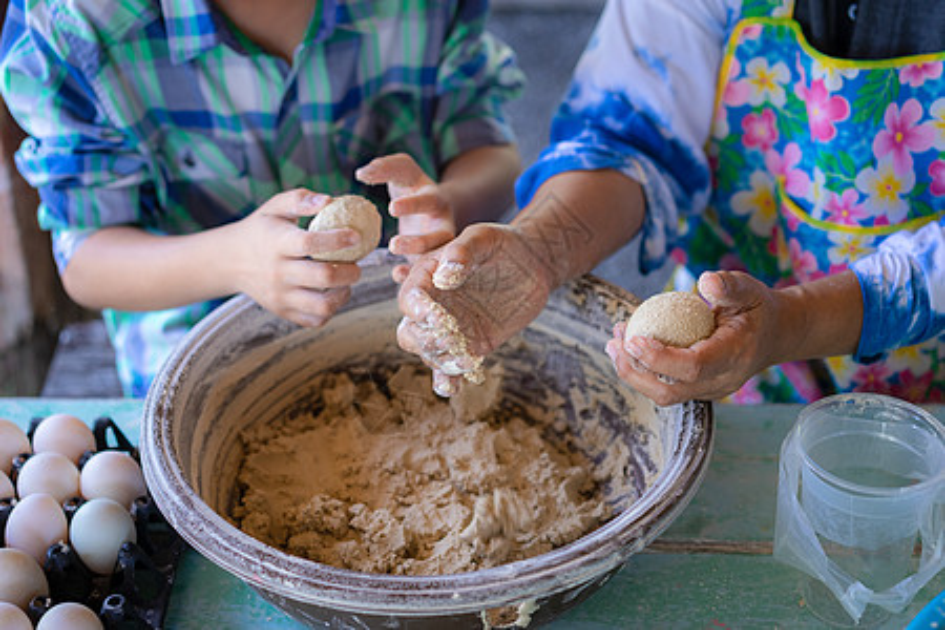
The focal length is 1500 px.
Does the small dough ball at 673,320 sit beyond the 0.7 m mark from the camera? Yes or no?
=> yes
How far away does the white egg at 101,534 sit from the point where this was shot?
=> It's about 103.0 cm away.
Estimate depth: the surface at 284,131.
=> Roughly 136.3 cm.
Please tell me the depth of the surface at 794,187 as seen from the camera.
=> 127.6 cm or so.
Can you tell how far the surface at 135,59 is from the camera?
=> 126.8 cm, roughly.
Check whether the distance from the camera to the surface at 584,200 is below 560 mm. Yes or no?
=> no
